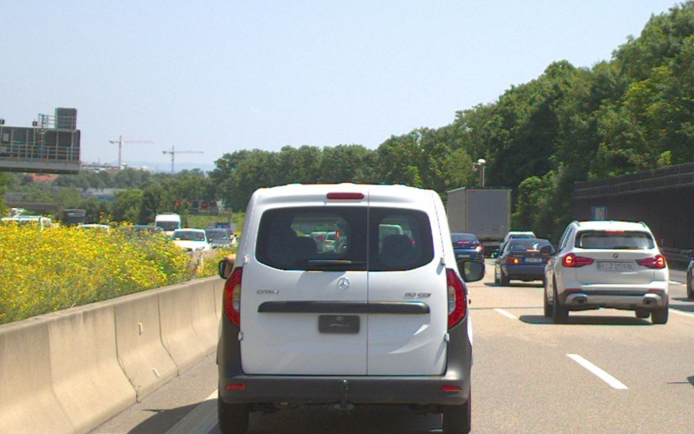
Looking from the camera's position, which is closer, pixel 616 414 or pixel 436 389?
pixel 436 389

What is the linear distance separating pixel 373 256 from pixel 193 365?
26.0 ft

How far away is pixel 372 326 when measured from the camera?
14.9 meters

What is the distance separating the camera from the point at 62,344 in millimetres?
15488

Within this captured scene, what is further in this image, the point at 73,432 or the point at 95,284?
the point at 95,284

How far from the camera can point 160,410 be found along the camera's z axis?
18.7 m

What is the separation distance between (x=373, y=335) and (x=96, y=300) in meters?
3.77

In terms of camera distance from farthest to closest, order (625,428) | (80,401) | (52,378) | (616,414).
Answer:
(616,414)
(625,428)
(80,401)
(52,378)

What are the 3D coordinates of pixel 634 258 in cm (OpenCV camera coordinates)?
(452, 64, 3611)

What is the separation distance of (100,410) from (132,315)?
9.09ft

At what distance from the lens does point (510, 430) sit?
677 inches

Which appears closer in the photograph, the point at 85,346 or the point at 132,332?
the point at 85,346

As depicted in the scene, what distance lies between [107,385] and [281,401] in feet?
9.02

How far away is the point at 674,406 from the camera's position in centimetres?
1971

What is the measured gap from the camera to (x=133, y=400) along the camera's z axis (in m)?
17.9

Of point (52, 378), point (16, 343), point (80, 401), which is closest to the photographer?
point (16, 343)

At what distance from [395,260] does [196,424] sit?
2.98 m

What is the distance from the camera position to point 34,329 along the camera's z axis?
48.3 ft

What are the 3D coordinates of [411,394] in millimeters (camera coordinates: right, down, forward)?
(422, 1151, 15039)

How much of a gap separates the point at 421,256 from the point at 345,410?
1.12m

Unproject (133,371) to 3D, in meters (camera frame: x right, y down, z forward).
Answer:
(-1.74, 1.25, 18.82)

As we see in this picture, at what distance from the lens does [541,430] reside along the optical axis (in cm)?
1720

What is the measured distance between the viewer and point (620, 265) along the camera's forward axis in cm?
3593
